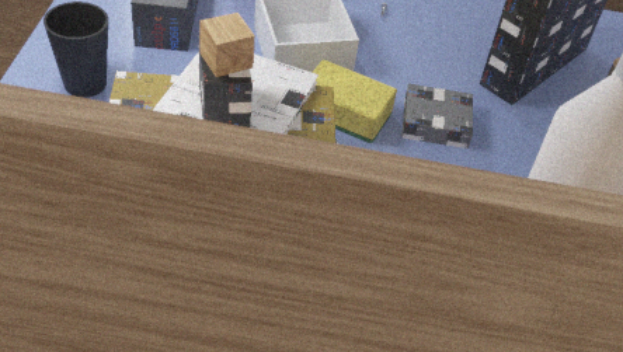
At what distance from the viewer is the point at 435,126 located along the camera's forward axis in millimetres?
951

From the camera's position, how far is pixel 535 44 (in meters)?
0.96

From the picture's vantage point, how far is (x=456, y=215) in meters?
0.36

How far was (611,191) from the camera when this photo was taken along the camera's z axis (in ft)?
2.11

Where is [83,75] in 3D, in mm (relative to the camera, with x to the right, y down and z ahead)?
(-256, -114, 936)

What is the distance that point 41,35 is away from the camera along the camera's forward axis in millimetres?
1033

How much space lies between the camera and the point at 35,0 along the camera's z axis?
2095 millimetres

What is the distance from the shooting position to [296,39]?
1075mm

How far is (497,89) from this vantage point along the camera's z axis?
1.03 metres

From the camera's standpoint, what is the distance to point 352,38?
3.261 ft

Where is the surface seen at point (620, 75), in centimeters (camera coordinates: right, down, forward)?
(23.5, -7.7, 60.5)
